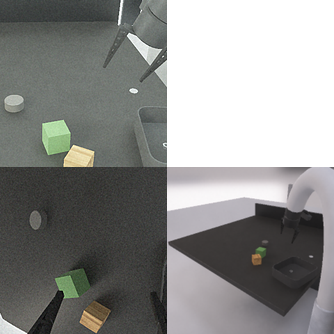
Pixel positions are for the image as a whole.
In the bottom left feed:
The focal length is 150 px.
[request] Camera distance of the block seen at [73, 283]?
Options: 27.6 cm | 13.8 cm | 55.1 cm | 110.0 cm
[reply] 27.6 cm
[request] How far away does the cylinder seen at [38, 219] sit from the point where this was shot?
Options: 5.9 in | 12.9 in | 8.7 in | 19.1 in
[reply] 12.9 in
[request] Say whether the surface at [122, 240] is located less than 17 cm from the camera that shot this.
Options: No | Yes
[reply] No
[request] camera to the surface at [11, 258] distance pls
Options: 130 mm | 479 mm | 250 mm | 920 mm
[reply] 479 mm
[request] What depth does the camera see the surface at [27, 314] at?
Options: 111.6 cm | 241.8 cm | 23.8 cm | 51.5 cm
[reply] 51.5 cm
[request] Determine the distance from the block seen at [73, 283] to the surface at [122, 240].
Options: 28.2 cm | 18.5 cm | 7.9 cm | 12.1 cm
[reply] 12.1 cm
